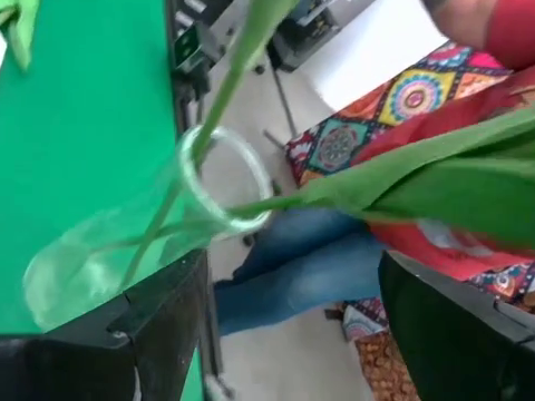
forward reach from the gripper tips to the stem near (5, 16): 0.194 m.
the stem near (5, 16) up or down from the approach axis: Up.
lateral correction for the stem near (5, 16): 0.189 m left.
